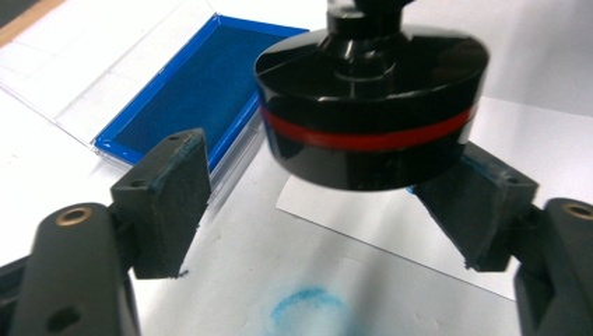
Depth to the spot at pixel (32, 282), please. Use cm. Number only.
5.2

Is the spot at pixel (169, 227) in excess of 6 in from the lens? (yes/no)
no

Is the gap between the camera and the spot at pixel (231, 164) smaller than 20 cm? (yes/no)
yes

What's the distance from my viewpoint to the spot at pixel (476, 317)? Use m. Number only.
0.119

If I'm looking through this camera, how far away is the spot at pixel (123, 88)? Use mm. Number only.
233

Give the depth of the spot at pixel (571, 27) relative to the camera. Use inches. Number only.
7.4

